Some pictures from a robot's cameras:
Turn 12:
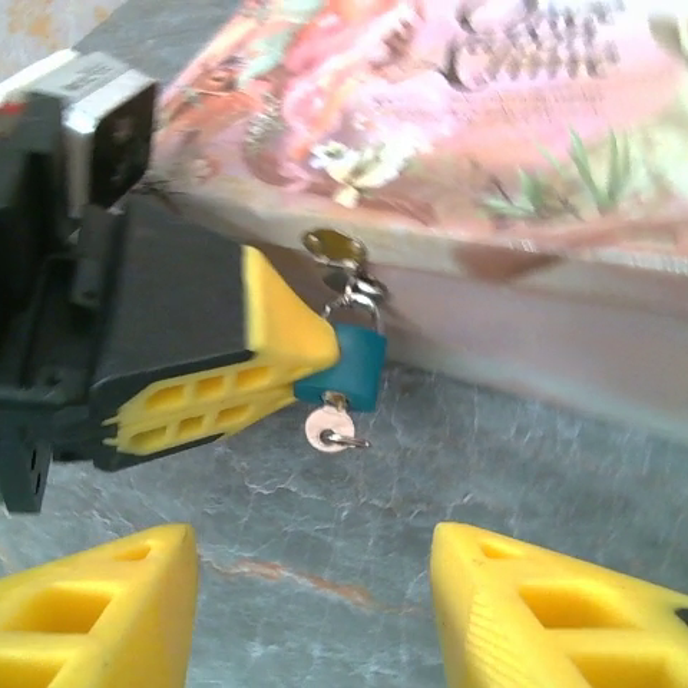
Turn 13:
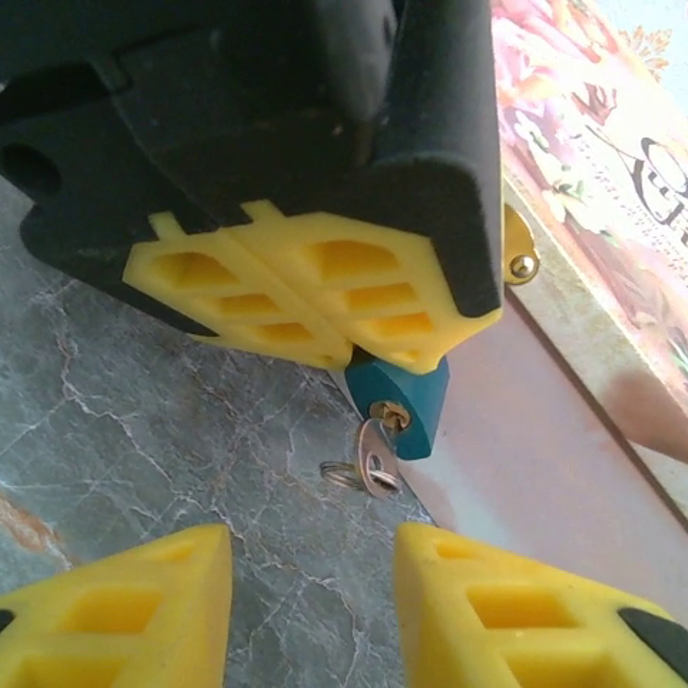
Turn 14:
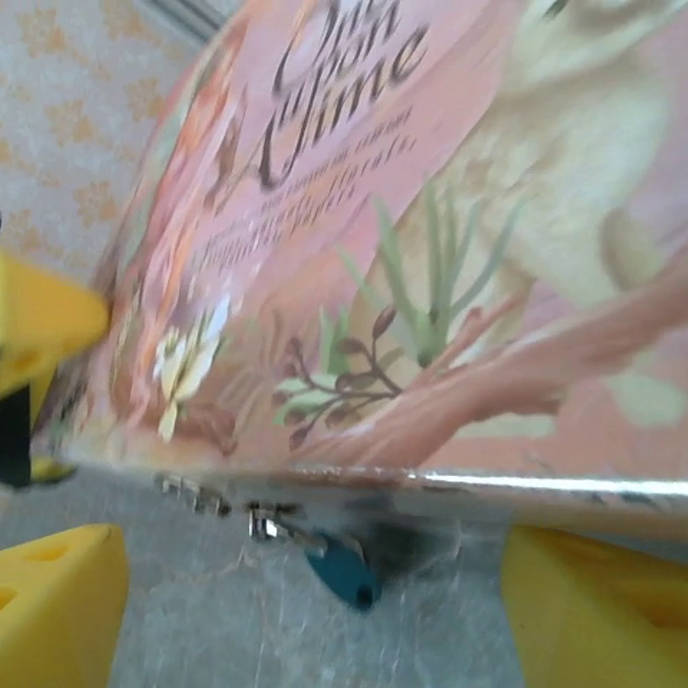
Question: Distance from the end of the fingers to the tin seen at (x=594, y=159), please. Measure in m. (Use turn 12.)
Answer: 0.120 m, roughly.

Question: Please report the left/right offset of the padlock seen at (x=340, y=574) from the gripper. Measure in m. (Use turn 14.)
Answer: 0.007 m right, more or less.

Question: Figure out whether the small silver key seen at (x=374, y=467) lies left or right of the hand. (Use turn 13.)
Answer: The answer is right.

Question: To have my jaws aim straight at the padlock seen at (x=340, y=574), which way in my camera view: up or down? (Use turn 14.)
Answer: Down, toward the padlock seen at (x=340, y=574).

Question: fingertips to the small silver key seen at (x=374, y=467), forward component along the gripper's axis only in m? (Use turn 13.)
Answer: 0.015 m from the fingertips.

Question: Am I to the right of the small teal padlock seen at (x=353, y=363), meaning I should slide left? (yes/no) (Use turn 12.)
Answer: No.

